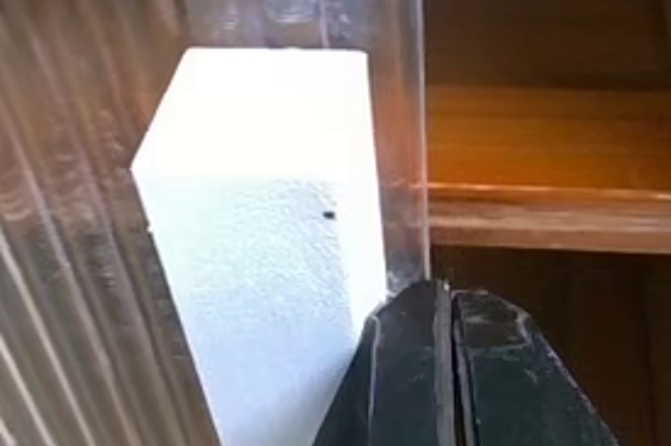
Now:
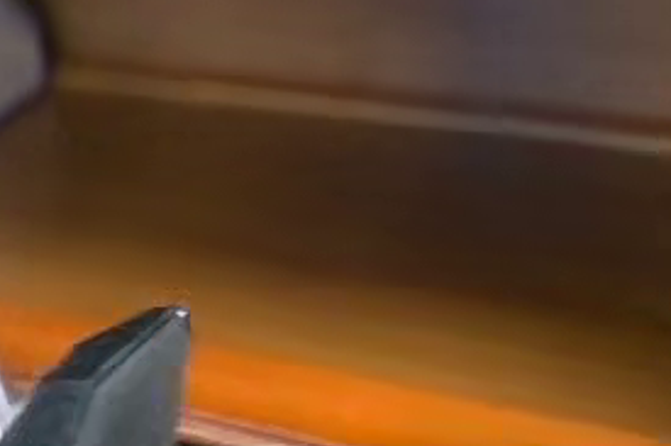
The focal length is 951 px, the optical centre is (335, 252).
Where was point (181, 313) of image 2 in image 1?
moved
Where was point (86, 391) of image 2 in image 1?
on the gripper
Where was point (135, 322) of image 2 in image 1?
on the gripper
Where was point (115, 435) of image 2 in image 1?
on the gripper
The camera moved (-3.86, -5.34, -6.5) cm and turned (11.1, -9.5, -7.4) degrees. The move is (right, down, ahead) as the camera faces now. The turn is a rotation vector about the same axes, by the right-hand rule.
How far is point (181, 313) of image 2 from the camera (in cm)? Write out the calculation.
In image 1: it moved, so can't triangulate
Estimated depth: about 11.0 cm
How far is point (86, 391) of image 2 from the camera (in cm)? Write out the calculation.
In image 1: it moves with the camera, so can't triangulate
Estimated depth: about 8.7 cm
